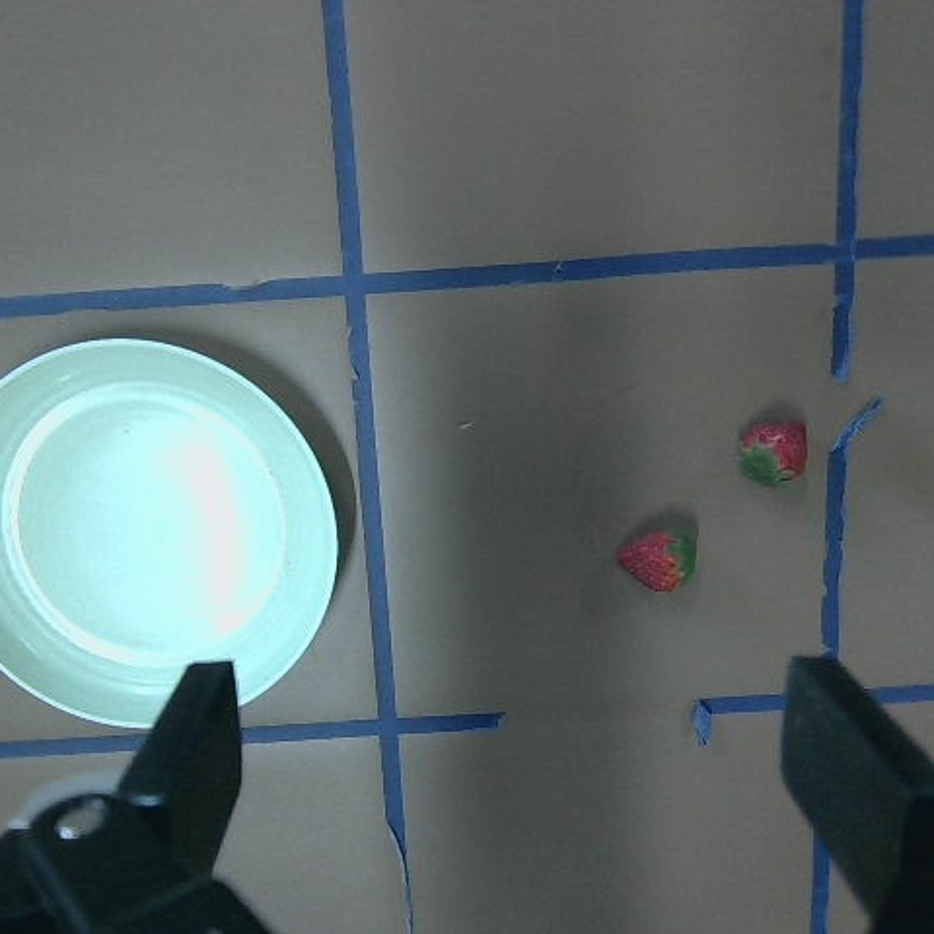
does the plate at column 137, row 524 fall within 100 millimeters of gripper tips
No.
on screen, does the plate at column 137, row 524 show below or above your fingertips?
Above.
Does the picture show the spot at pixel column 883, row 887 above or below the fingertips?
Below.
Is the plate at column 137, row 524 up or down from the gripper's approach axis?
Down.
